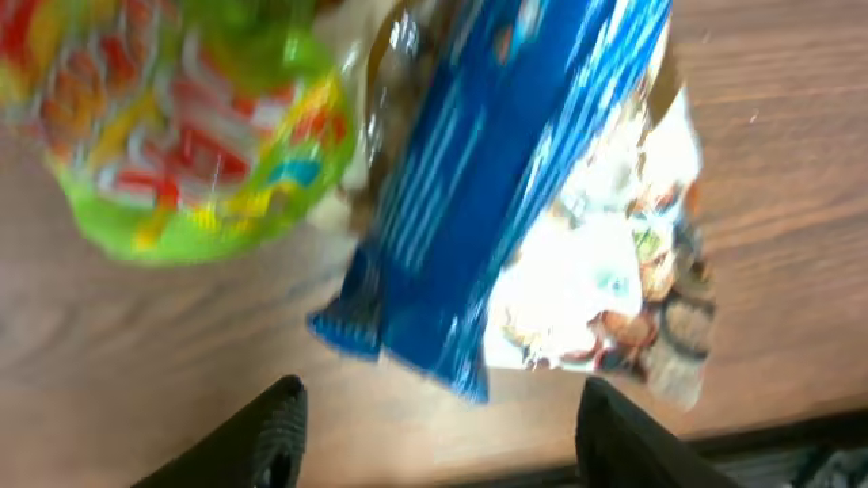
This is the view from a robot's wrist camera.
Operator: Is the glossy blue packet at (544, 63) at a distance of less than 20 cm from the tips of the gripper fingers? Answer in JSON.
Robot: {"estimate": true}
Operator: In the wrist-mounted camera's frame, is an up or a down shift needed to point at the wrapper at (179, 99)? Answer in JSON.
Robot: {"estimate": "up"}
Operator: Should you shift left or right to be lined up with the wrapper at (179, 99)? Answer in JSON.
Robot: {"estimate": "left"}
